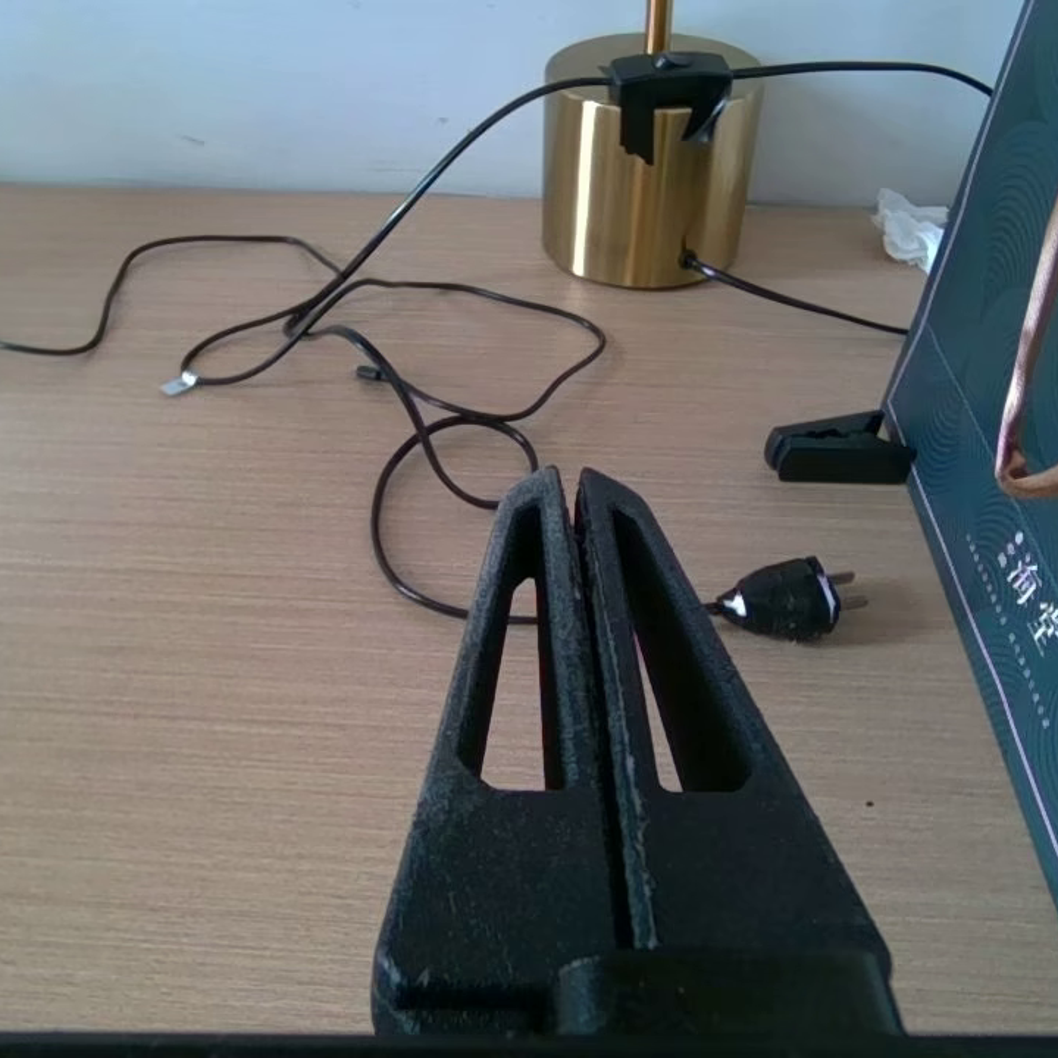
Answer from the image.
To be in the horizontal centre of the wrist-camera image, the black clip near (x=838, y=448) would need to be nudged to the left.
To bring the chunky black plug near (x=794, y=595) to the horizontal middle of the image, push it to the left.
